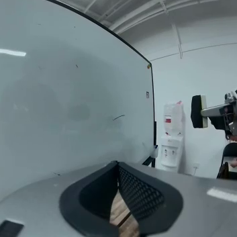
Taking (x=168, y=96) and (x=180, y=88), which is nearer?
(x=180, y=88)

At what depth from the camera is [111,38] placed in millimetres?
461

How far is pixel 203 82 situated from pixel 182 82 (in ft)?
1.045

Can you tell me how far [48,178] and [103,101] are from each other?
36.9 cm

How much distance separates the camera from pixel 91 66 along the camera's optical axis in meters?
0.381

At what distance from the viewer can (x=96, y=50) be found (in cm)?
39.2

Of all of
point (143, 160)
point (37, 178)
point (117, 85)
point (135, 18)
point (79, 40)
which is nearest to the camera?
point (37, 178)

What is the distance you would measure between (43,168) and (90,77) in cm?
37.2

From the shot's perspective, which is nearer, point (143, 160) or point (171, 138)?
point (143, 160)

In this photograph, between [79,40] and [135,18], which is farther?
[135,18]

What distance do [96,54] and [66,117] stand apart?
0.305 m

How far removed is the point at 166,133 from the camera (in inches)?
58.71

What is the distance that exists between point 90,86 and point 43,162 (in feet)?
1.055

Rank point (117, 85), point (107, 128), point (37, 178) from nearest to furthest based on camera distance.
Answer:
point (37, 178) → point (107, 128) → point (117, 85)

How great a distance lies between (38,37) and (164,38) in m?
2.074

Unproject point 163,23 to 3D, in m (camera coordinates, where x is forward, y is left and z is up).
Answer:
(1.409, -0.896, 1.807)

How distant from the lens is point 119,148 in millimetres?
553

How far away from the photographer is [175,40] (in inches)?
52.62

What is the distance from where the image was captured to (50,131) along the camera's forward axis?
0.904ft

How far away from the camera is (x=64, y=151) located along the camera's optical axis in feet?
1.027

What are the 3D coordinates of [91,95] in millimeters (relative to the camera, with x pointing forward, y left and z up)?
(394, 109, 92)

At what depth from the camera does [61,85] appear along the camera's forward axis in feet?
0.959

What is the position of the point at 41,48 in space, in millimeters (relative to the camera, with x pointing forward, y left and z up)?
(220, 235, 214)
